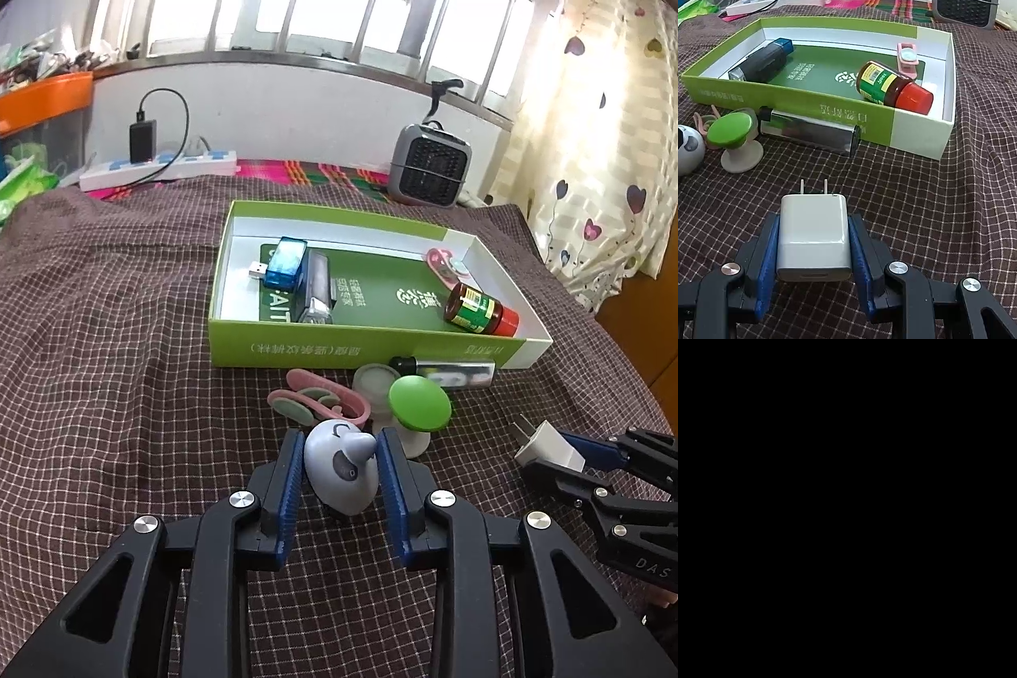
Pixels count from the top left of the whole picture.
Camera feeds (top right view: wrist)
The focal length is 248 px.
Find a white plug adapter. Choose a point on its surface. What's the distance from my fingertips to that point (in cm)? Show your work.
Where the fingertips would meet: pixel (813, 227), depth ≈ 12.9 cm
White plug adapter: pixel (813, 234), depth ≈ 10.5 cm
Forward = object depth − fingertip depth = 10.5 − 12.9 = -2.4 cm
Right of the fingertips ≈ 0.0 cm
Down from the fingertips ≈ -0.3 cm
Distance = √(forward² + right² + down²) = √((-2.4)² + 0.0² + (-0.3)²) = 2.4 cm
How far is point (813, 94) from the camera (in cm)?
15.9
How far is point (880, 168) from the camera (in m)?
0.15
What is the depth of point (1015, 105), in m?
0.18
